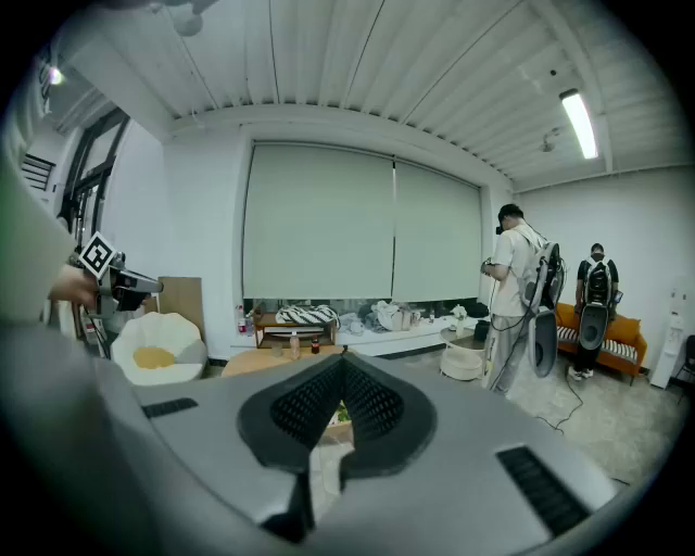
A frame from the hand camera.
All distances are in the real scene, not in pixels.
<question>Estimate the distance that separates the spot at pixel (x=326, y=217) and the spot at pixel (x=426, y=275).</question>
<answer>Somewhere around 1.48 meters.</answer>
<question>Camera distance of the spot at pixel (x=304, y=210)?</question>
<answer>Looks like 1.69 meters.</answer>
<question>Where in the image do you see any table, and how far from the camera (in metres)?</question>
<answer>(x=252, y=358), 1.07 meters</answer>
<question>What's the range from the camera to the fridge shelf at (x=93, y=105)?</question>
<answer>I can't see the fridge shelf here.</answer>
